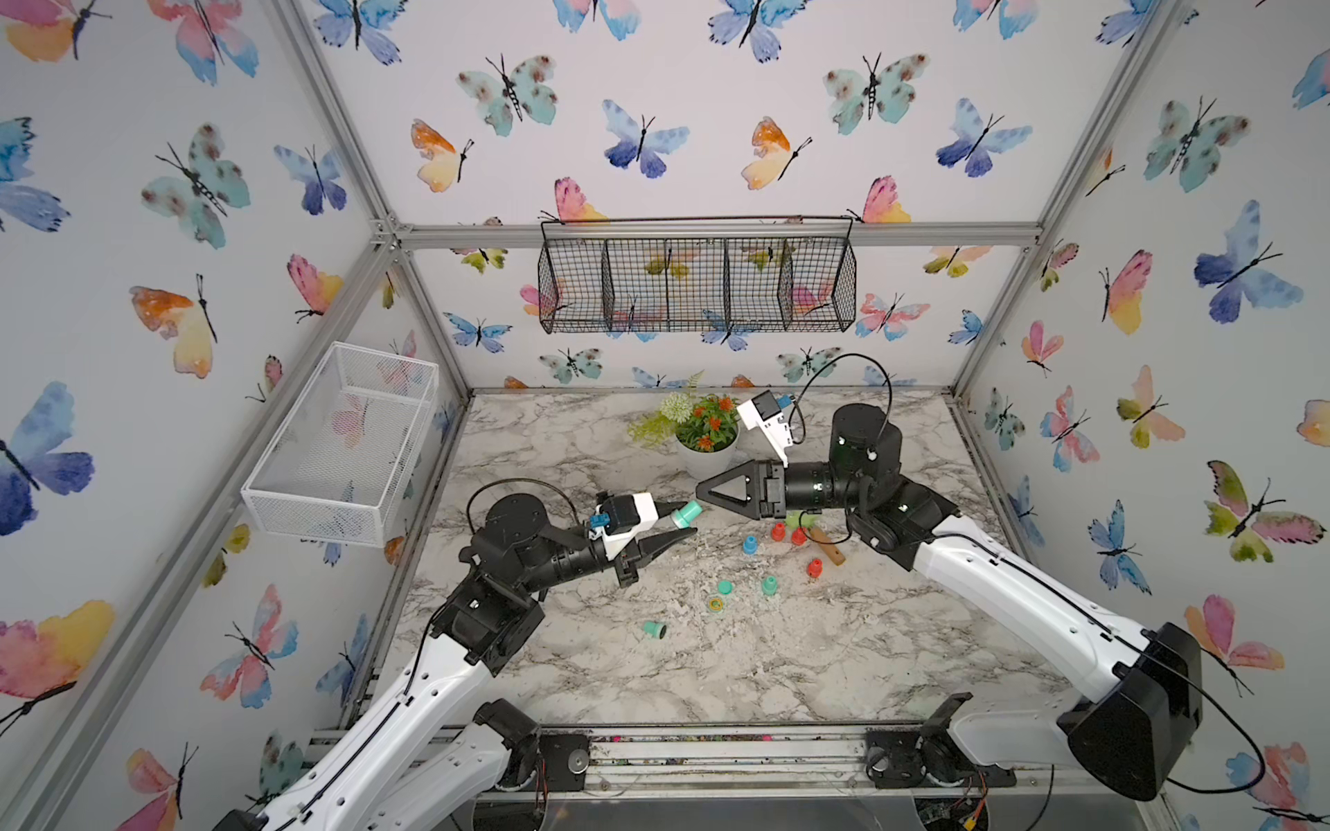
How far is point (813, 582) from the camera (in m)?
0.934
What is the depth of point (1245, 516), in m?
0.622
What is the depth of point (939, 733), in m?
0.653
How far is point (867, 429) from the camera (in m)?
0.542
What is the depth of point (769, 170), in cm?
88.9
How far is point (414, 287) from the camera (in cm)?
102.2
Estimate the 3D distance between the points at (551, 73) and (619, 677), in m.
0.939
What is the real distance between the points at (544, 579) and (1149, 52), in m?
1.071
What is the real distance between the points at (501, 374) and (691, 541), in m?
0.625
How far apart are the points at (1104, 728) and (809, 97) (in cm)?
86.7
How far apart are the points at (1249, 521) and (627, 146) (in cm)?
99.1
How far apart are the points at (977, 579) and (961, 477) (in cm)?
66.4
